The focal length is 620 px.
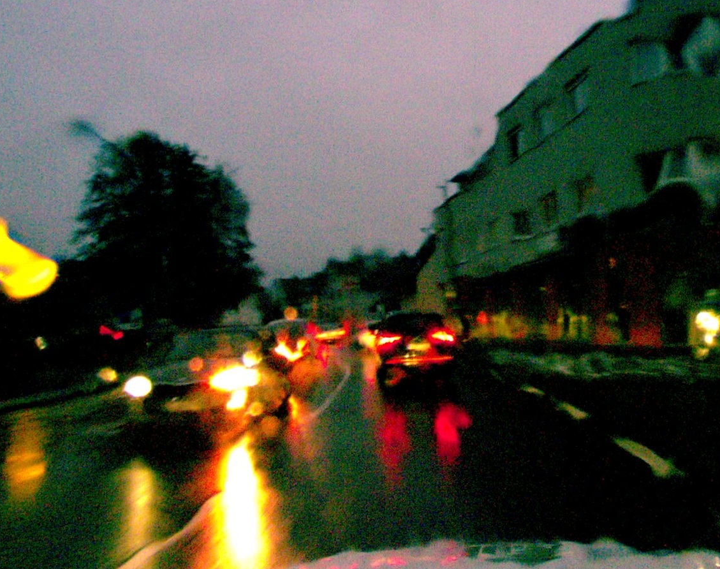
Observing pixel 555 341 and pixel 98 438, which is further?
pixel 555 341

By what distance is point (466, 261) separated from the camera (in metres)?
34.8

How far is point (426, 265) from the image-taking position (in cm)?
5057

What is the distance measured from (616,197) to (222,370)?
13661mm

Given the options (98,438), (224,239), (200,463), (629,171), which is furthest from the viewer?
(224,239)

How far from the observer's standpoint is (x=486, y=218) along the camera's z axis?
3089 centimetres

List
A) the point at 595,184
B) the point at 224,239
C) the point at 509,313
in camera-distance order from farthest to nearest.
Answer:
the point at 224,239, the point at 509,313, the point at 595,184

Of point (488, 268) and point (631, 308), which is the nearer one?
point (631, 308)

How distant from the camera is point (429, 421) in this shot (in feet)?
43.5

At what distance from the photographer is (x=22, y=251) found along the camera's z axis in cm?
3821

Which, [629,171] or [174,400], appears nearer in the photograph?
[174,400]

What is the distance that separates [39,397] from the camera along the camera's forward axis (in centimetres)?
1722

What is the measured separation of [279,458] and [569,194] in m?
17.2

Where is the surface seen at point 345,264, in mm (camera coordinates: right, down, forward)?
(-889, -2027, 67303)

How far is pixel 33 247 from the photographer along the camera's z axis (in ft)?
126

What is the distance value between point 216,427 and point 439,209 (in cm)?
3260

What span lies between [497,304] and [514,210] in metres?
5.69

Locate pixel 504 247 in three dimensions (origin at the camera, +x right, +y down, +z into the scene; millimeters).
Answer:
(6882, -1760, 28608)

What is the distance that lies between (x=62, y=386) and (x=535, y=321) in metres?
16.5

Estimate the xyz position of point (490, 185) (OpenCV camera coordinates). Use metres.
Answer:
(6.55, -4.83, 30.09)

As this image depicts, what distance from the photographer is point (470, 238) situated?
1334 inches

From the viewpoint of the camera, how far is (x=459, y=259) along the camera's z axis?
3666 cm

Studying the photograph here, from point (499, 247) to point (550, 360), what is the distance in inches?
570
